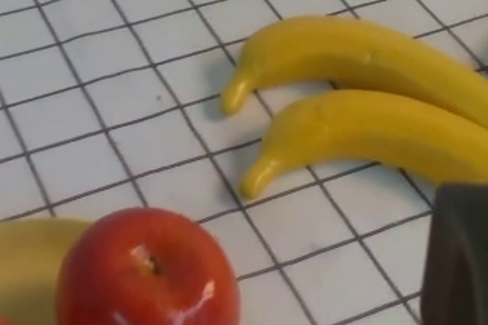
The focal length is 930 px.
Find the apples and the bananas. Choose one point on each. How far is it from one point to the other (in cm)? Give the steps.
Apples: pixel (145, 296), depth ≈ 37.8 cm
Bananas: pixel (396, 136), depth ≈ 50.2 cm
Difference across the image ≈ 14.4 cm
Depth difference = 50.2 - 37.8 = 12.4 cm
Distance = sqrt(difference across the image^2 + depth difference^2) = sqrt(14.4^2 + 12.4^2) = 19.0 cm
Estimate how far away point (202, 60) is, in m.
0.584
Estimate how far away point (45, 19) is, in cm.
61.2
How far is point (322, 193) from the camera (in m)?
0.509
